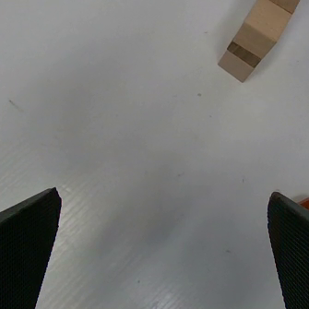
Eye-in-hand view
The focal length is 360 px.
Operator: What is the depth gap between the gripper fingertips and the tower at (264, 25), along the approach direction only?
Robot: 17.0cm
Operator: I need to center on the tower at (264, 25). Shift left or right?
Robot: Right
